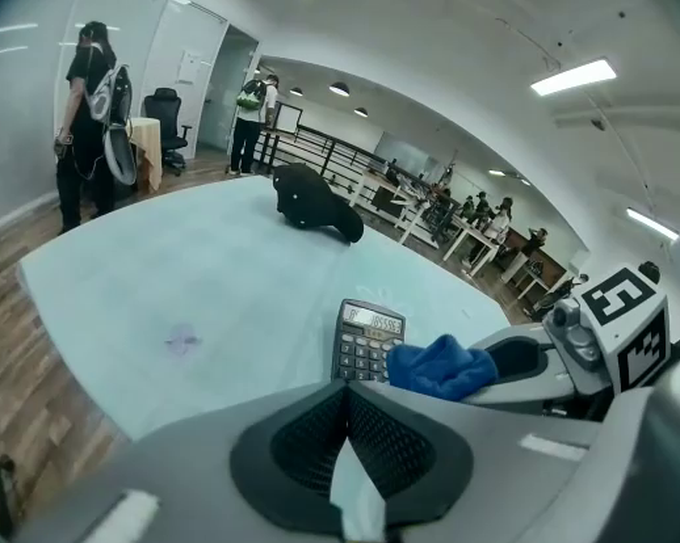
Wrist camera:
- estimated depth of the dark calculator seen at column 368, row 337: 0.269 meters
- direct distance the dark calculator seen at column 368, row 337–the broad table seen at column 192, row 282: 0.267 meters
- point-to-point distance the surface at column 275, row 354–the surface at column 510, row 161: 4.157 meters
- the surface at column 208, row 121 or the broad table seen at column 192, row 282 farther away: the surface at column 208, row 121
- nearer the camera, the surface at column 281, row 181 or the surface at column 275, row 354: the surface at column 275, row 354
